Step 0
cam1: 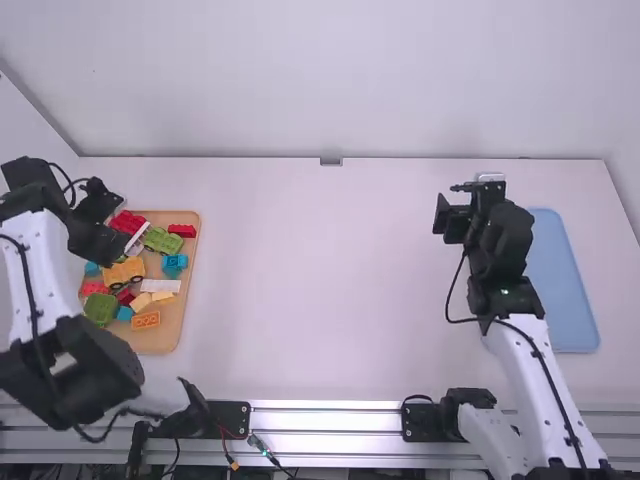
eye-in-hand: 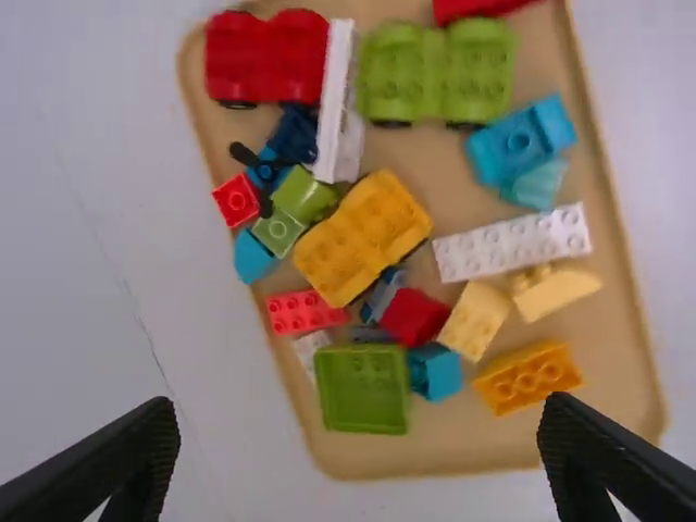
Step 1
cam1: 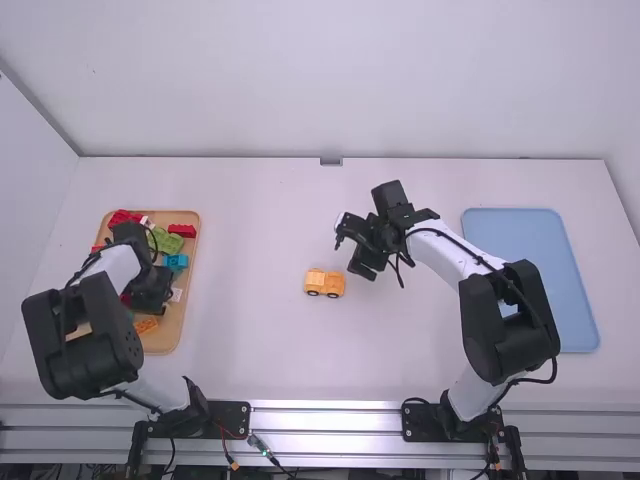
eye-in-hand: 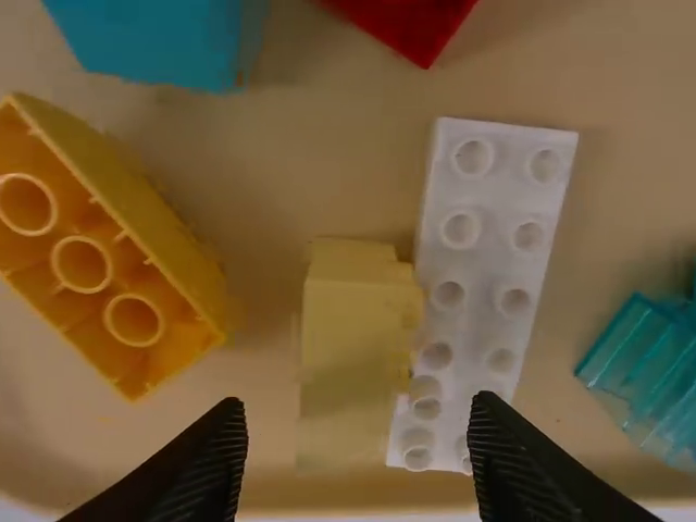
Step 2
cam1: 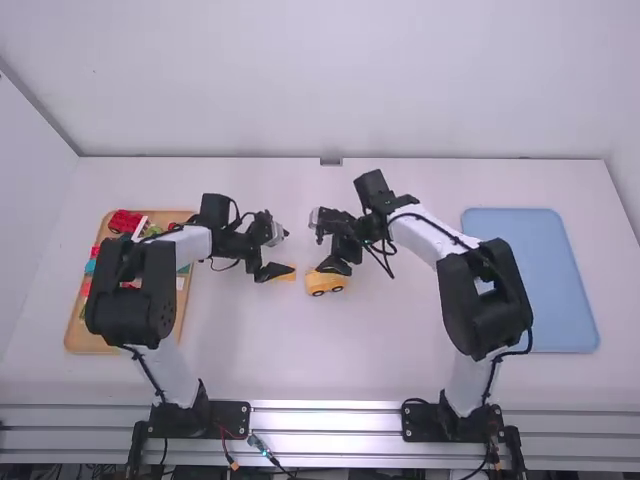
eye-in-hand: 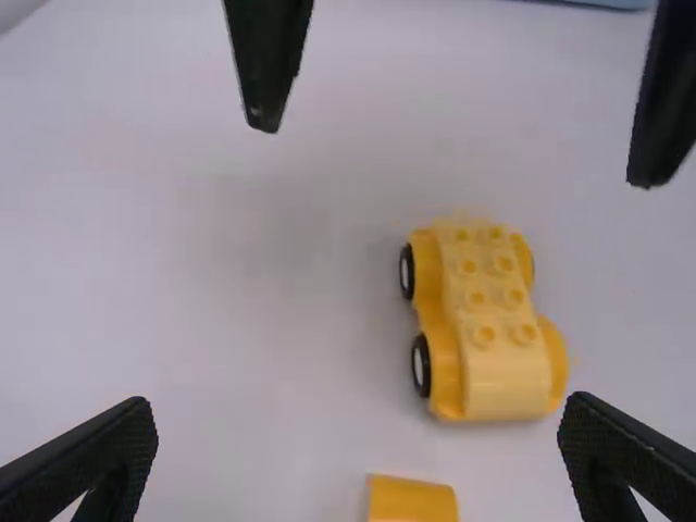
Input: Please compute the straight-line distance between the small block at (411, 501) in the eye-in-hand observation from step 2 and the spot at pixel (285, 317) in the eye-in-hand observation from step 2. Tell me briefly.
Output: Around 101 millimeters, point to point.
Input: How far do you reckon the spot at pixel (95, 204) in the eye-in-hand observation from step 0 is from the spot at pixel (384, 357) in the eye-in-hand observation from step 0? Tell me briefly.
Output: It comes to 309 millimeters.
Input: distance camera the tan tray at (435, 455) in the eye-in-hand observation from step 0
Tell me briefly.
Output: I'd say 340 millimeters.
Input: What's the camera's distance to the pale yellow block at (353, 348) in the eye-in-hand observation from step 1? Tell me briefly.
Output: The depth is 90 millimeters.
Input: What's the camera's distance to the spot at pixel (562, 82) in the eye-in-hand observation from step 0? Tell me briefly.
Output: Around 262 millimeters.
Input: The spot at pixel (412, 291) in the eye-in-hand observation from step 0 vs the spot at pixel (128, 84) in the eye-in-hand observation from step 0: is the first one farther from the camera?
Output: No
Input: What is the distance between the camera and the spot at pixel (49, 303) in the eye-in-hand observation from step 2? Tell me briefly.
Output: Estimated at 212 millimeters.
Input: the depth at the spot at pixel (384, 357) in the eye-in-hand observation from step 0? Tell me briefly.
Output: Maybe 290 millimeters.
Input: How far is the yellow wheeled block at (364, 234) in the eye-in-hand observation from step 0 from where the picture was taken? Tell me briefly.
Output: I'd say 296 millimeters.
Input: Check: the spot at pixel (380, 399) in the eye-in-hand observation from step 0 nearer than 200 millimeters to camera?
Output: No
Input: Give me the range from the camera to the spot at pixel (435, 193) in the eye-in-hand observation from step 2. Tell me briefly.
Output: Close to 260 millimeters.
